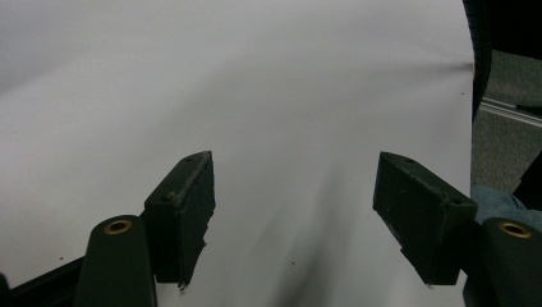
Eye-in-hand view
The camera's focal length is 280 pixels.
pixel (18, 170) depth from viewpoint: 0.160 metres
pixel (44, 267) depth value: 0.128 metres
camera range to pixel (257, 284): 0.126 metres
pixel (182, 17) camera distance: 0.270 metres
